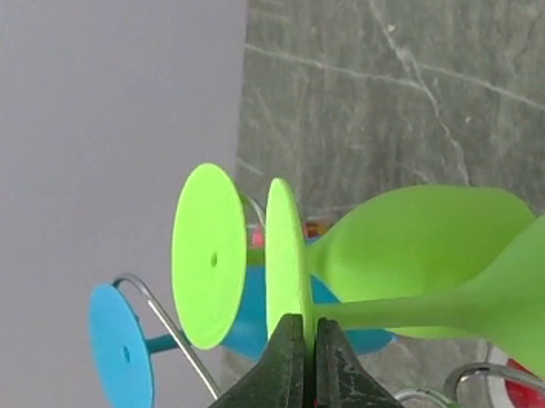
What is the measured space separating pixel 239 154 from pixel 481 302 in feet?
2.20

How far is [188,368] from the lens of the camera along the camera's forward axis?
79.8 cm

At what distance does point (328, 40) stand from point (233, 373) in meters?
0.44

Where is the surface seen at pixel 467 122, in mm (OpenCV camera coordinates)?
(178, -74, 544)

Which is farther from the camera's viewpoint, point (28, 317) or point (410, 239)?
point (28, 317)

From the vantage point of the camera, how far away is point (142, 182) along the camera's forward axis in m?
0.74

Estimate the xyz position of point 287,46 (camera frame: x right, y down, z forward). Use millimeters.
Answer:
(19, -190, 751)

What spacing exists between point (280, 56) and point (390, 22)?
175 millimetres

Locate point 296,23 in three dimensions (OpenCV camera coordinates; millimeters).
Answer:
(30, -215, 741)

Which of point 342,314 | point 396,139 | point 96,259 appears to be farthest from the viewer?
point 96,259

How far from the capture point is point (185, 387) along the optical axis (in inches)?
31.32

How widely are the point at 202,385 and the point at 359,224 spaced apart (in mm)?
601

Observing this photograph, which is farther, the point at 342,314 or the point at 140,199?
the point at 140,199

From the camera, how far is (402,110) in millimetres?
606

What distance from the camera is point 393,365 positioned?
0.59 m

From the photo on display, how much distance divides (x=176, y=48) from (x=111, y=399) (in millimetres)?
527

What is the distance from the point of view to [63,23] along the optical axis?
0.68 metres

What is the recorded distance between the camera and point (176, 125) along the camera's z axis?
2.520 ft

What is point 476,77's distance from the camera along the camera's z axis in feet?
1.77

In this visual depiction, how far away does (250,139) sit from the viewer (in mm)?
801

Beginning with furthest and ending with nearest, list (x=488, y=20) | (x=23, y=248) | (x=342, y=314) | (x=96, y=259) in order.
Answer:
(x=96, y=259) > (x=23, y=248) > (x=488, y=20) > (x=342, y=314)

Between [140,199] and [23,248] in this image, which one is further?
[140,199]

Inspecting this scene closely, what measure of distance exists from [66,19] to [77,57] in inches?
1.58
